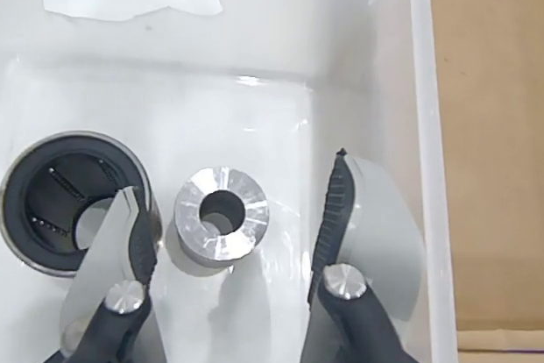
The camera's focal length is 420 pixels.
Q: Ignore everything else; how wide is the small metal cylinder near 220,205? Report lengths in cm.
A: 4.0 cm
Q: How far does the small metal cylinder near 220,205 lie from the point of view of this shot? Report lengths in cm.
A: 17.8 cm
